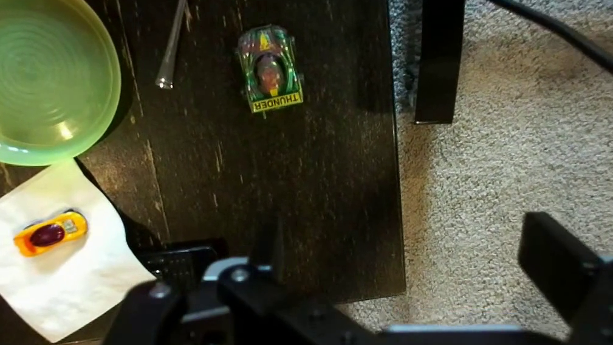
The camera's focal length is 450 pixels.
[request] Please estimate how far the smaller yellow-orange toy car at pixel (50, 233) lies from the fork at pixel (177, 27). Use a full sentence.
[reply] In the real scene, the smaller yellow-orange toy car at pixel (50, 233) and the fork at pixel (177, 27) are separated by 25.4 centimeters, point to point.
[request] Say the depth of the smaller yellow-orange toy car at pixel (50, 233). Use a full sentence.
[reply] From the viewpoint of this photo, the smaller yellow-orange toy car at pixel (50, 233) is 47.7 centimeters away.
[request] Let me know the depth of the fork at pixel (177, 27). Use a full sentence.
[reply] Along the camera's viewing axis, the fork at pixel (177, 27) is 44.7 centimeters out.
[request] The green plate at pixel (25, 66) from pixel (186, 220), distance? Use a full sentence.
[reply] The straight-line distance between the green plate at pixel (25, 66) and pixel (186, 220) is 21.8 centimeters.
